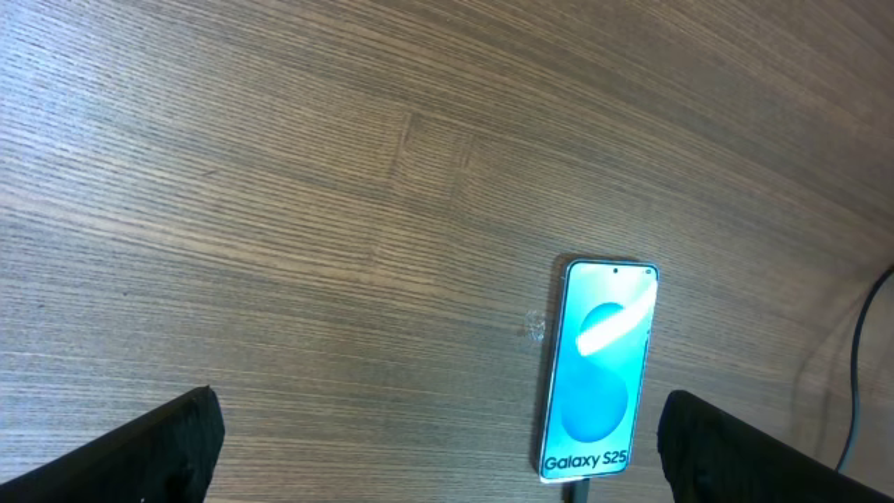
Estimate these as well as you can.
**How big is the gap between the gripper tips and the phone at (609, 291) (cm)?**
21.6

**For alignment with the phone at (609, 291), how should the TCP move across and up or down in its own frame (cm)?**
right: 10.2, down: 7.5

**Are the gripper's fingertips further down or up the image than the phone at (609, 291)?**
down

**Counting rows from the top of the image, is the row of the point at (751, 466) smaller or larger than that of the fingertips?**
larger

